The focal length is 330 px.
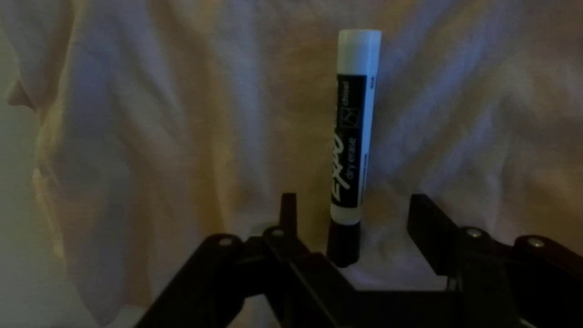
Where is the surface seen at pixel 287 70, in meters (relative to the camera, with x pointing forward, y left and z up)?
(0.172, 0.003, 0.049)

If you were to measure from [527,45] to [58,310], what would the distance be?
1.248 feet

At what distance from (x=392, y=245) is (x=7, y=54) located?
0.269 metres

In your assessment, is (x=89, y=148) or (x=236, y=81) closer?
(x=236, y=81)

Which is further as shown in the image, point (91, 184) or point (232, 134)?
point (91, 184)

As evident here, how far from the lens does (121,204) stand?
21.8 centimetres

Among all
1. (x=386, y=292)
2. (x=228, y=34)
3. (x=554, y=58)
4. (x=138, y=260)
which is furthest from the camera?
(x=138, y=260)

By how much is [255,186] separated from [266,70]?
2.59 inches

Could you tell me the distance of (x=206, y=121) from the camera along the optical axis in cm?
19.0

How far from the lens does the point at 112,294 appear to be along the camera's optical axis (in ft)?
0.794

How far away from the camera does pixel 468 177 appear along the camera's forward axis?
0.164 metres

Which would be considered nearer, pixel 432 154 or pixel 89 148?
pixel 432 154

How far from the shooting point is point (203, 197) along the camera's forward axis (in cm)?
20.5

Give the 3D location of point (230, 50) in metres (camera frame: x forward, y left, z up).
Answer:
(0.174, 0.032, 0.060)

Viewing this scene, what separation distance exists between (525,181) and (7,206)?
35.2 cm

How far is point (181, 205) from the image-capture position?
211 mm

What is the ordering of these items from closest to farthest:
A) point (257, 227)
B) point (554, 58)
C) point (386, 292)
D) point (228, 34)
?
point (386, 292), point (554, 58), point (228, 34), point (257, 227)

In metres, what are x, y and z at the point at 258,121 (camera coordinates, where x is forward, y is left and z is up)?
(0.183, 0.019, 0.024)

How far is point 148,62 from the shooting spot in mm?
186

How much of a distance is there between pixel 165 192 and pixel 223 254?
118 mm

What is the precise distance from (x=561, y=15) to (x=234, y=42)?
0.143 m

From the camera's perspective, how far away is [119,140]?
0.669 ft

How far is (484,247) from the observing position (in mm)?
115
